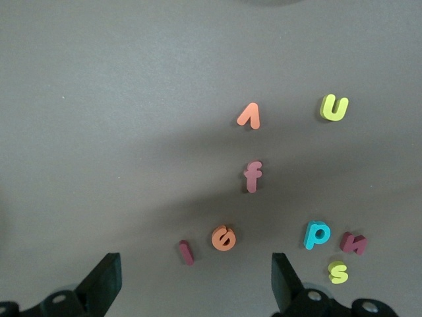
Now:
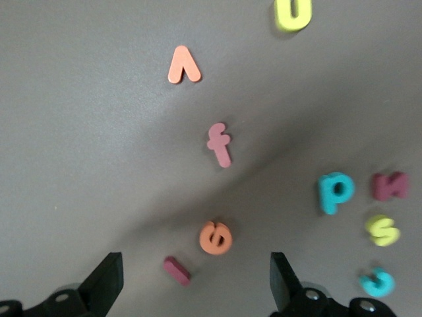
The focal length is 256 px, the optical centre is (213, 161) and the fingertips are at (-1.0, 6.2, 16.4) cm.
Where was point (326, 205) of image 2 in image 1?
[307, 242]
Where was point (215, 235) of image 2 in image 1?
[224, 236]
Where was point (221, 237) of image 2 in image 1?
[228, 239]
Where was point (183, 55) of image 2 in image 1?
[253, 109]
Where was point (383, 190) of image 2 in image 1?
[348, 245]
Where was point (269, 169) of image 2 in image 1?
[278, 204]
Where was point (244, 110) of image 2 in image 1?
[277, 158]
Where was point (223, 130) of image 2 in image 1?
[259, 167]
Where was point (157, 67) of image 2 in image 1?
[232, 110]
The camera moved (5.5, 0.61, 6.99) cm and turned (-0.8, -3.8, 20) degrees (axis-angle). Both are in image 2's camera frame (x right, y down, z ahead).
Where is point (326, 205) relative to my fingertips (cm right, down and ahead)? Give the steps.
Same point in image 1: (307, 242)
Lens distortion: small
Corrected for the turn = (307, 242) rotated by (0.8, 3.8, -20) degrees = (348, 200)
Disparity in x = 348 - 326 = 22 px
Pixels from centre = 348 - 213 = 135 px
Depth = (focal length * move right - pixels from centre * move ahead) / disparity = (256 * 5.5 - 135 * 6.99) / 22 = (1408 - 943.65) / 22 = 464.35 / 22 = 21.1 cm
Right of the camera = (x - centre x) * depth / focal length = (326 - 213) * 21.1 / 256 = 9.3 cm
Down from the camera = (y - centre y) * depth / focal length = (205 - 161) * 21.1 / 256 = 3.6 cm
From the fingertips = (right, down, depth) - fingertips = (9.3, 3.6, 21.1) - (-1.0, 6.2, 16.4) = (10.3, -2.6, 4.7) cm
Would the fingertips close on that exact spot? no
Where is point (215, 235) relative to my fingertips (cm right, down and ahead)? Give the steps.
Same point in image 1: (224, 236)
Lens distortion: small
Corrected for the turn = (224, 236) rotated by (0.8, 3.8, -20) degrees = (265, 222)
Disparity in x = 265 - 215 = 50 px
Pixels from centre = 265 - 213 = 52 px
Depth = (focal length * move right - pixels from centre * move ahead) / disparity = (256 * 5.5 - 52 * 6.99) / 50 = (1408 - 363.48) / 50 = 1044.52 / 50 = 20.9 cm
Right of the camera = (x - centre x) * depth / focal length = (215 - 213) * 20.9 / 256 = 0.2 cm
Down from the camera = (y - centre y) * depth / focal length = (235 - 161) * 20.9 / 256 = 6.0 cm
From the fingertips = (right, down, depth) - fingertips = (0.2, 6.0, 20.9) - (-1.0, 6.2, 16.4) = (1.2, -0.2, 4.5) cm
Would the fingertips close on that exact spot? no
